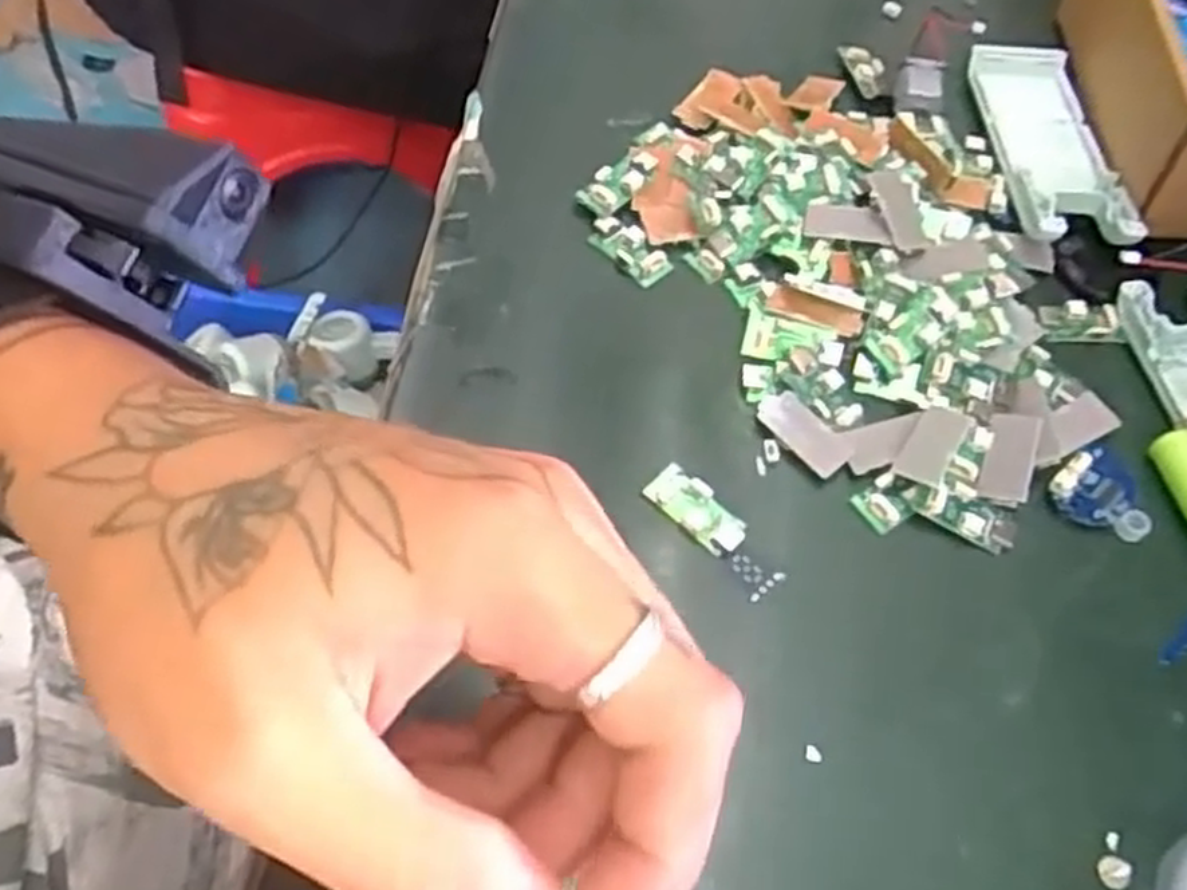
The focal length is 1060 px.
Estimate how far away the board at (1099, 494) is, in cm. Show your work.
Endpoints: (1064, 462), (1142, 540)
Actual size ≈ 3.4 cm
Size in the image = √((1142 − 1064)² + (540 − 462)²) = 110 px
Distance = focal length × actual size ÷ size in the image = 1060 × 3.4 ÷ 110 = 32.8 cm
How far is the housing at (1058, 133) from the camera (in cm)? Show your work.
Endpoints: (1020, 46), (1113, 245)
Actual size ≈ 8.3 cm
Size in the image = √((1113 − 1020)² + (245 − 46)²) = 220 px
Distance = focal length × actual size ÷ size in the image = 1060 × 8.3 ÷ 220 = 40.0 cm
